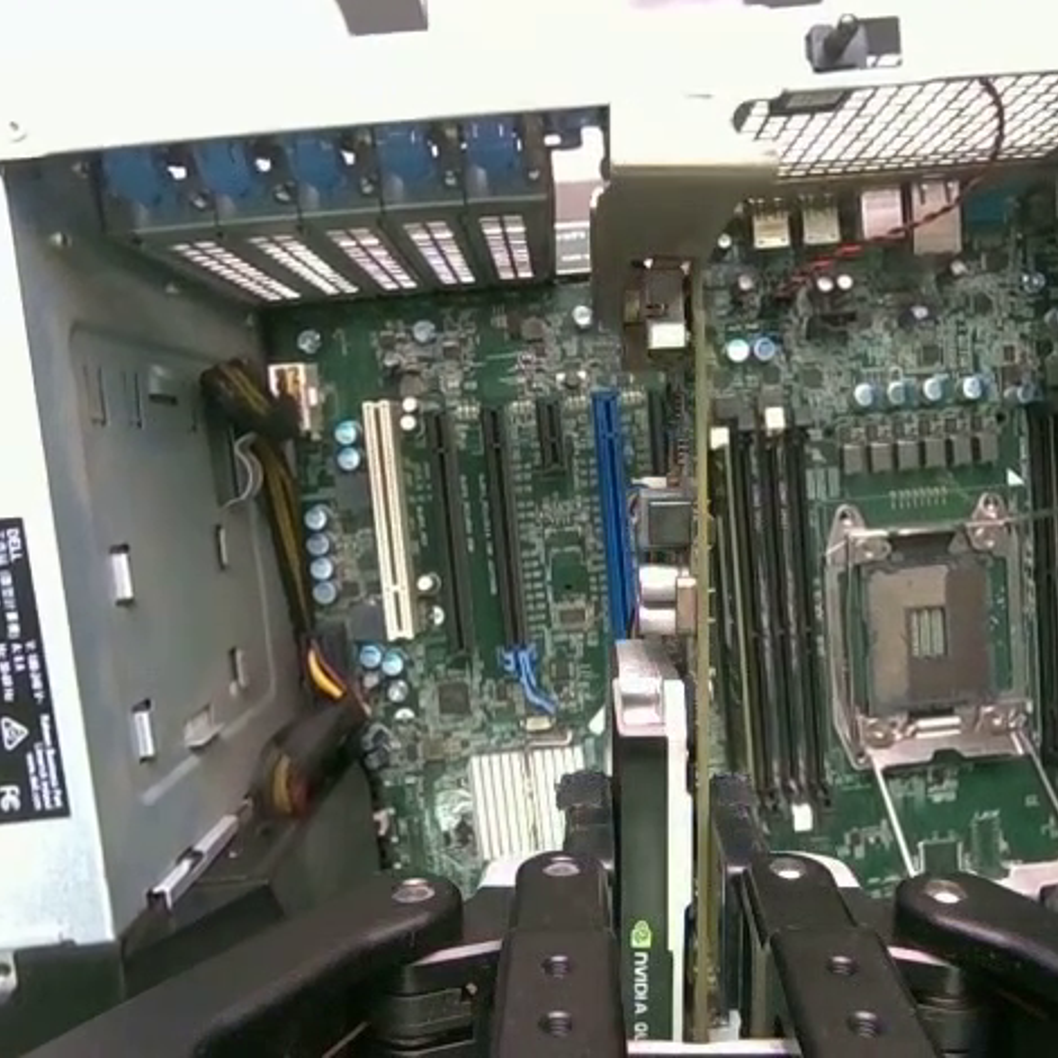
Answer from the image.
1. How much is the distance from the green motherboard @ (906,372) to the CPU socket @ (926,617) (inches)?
about 3.7in
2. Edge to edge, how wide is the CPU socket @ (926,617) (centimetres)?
about 7.8cm
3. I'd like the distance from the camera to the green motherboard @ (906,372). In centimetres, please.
about 33.3cm
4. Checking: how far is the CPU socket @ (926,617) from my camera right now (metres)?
about 0.341m
